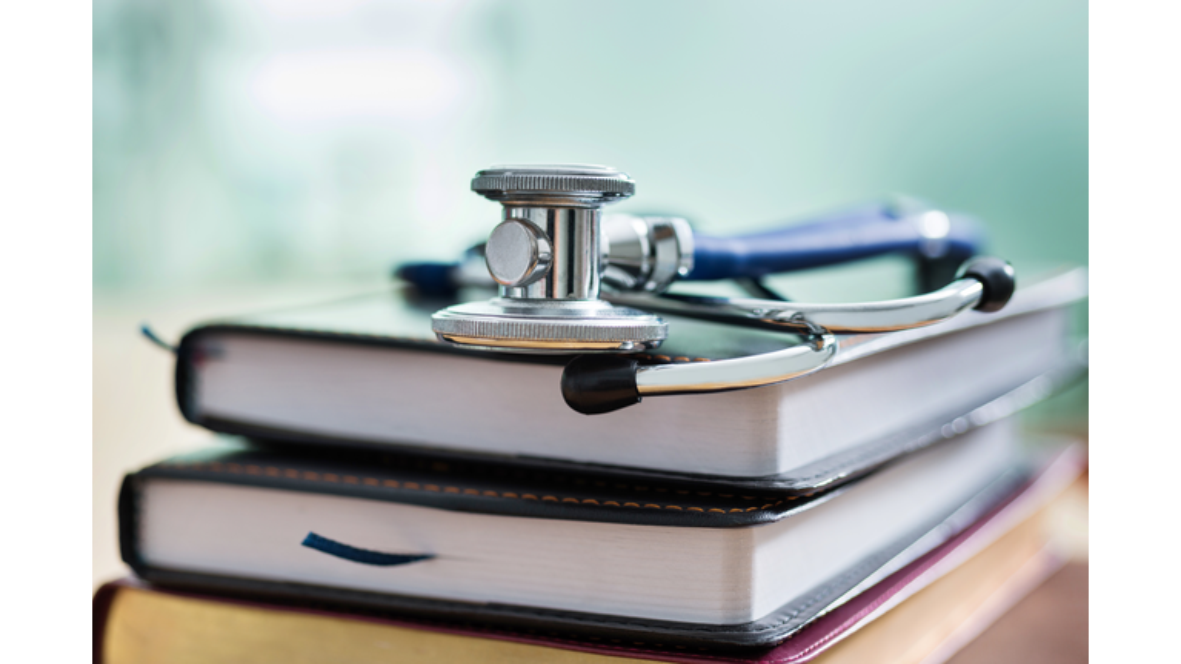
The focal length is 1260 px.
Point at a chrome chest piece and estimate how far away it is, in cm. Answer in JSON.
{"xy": [566, 266], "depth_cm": 23.6}
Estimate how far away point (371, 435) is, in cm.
27.1
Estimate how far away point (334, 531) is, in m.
0.264
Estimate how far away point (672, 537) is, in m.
0.237
